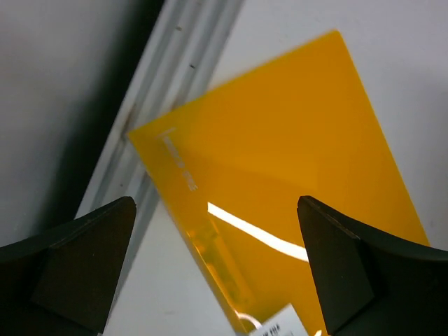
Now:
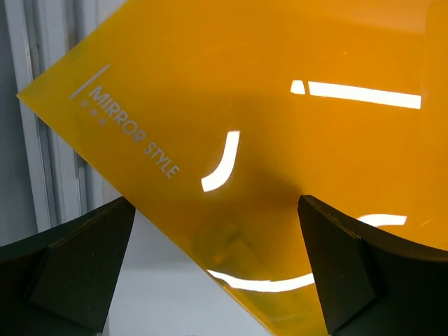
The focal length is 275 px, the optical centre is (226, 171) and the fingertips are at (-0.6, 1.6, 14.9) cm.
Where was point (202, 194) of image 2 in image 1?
[206, 211]
